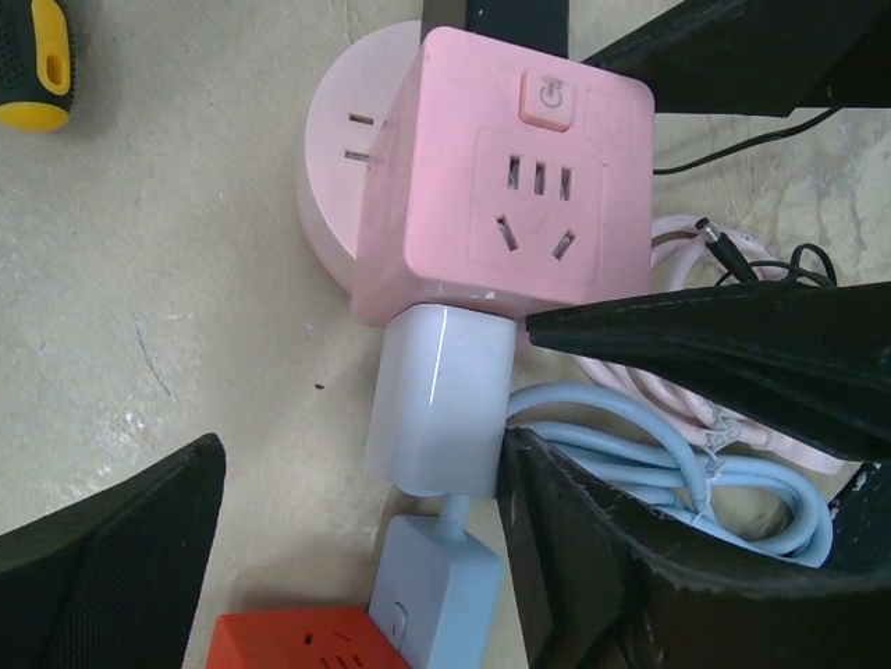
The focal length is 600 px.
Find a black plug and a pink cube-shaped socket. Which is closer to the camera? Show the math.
Black plug: pixel (721, 247), depth ≈ 24.3 cm
Pink cube-shaped socket: pixel (507, 195), depth ≈ 13.1 cm
Depths: 13.1 < 24.3
Closer to the camera: pink cube-shaped socket
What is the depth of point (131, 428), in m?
0.220
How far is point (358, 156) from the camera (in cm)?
18.4
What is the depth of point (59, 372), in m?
0.213
